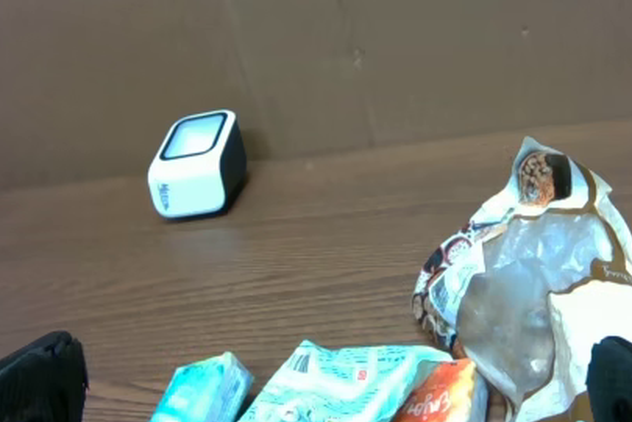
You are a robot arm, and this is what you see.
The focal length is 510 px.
Q: What's the move from fingertips to the black barcode at pixel <298, 363>, per gripper axis? Use a full sentence.
A: For the tool tip to get to the black barcode at pixel <298, 363>, move it 1.3 inches to the left, 6.6 inches down and 6.5 inches forward.
Q: What's the move from fingertips to the small teal packet at pixel <198, 408>, per gripper axis? Use a full sentence.
A: For the tool tip to get to the small teal packet at pixel <198, 408>, move it 3.4 inches to the left, 6.6 inches down and 5.2 inches forward.
